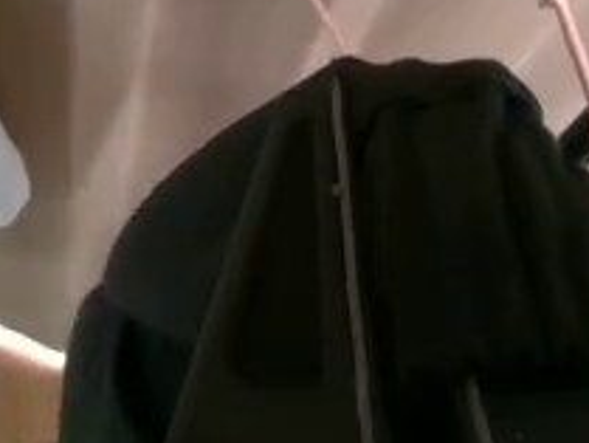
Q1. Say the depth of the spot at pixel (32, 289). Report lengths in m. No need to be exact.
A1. 1.08

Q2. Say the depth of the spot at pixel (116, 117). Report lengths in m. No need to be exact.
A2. 0.77

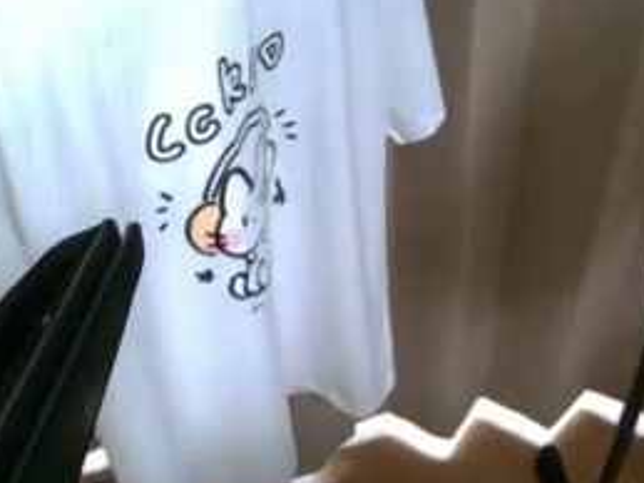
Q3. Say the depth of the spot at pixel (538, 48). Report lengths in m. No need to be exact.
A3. 0.95

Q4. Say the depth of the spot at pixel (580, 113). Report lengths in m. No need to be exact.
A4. 0.99

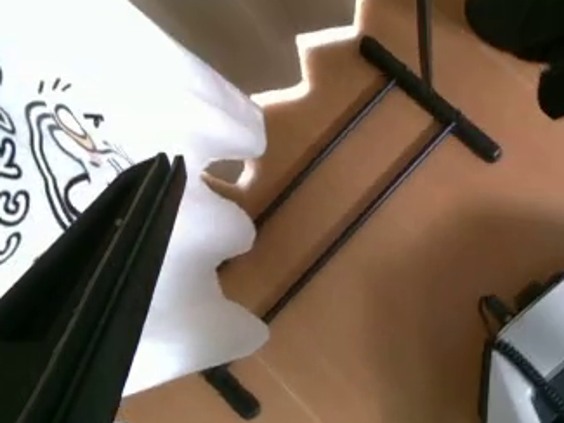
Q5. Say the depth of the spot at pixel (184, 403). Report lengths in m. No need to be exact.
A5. 1.29

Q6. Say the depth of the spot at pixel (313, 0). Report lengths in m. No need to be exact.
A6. 1.13

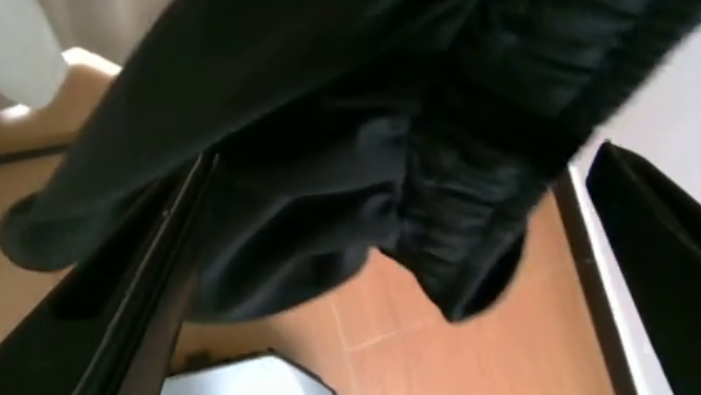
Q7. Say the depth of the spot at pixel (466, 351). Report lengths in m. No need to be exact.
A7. 1.38

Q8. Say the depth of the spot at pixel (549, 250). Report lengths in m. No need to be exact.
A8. 1.57

